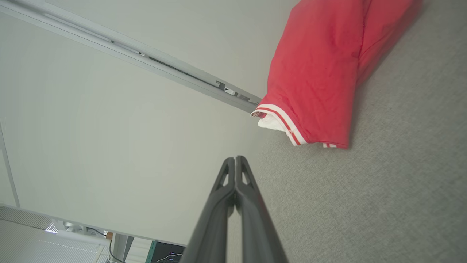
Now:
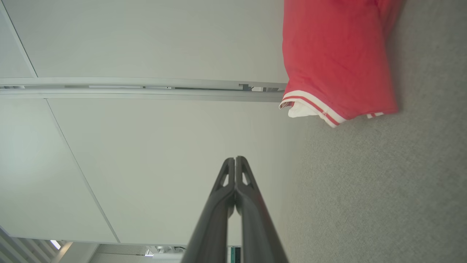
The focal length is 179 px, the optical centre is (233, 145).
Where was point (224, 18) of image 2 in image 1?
[224, 13]
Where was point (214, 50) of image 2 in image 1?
[203, 38]
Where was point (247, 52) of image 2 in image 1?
[235, 54]
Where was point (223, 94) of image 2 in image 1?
[198, 84]
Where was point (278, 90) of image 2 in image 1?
[249, 100]
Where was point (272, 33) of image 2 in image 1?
[262, 48]
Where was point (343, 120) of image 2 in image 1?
[304, 142]
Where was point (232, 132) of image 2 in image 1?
[194, 124]
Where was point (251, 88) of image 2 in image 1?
[225, 89]
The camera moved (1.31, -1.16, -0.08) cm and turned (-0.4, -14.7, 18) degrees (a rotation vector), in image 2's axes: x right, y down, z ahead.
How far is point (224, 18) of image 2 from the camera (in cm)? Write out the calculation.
Match in image 1: (224, 13)
Lens distortion: small
With the camera's turn undone = (224, 13) rotated by (0.4, 14.7, -18) degrees = (229, 14)
Shift in x = 229 - 224 = 5 px, too small to triangulate
Depth ~ 55.4 cm
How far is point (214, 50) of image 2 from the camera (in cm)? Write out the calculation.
Match in image 1: (203, 38)
Lens distortion: small
With the camera's turn undone = (203, 38) rotated by (0.4, 14.7, -18) degrees = (218, 47)
Shift in x = 218 - 214 = 4 px, too small to triangulate
Depth ~ 60.3 cm
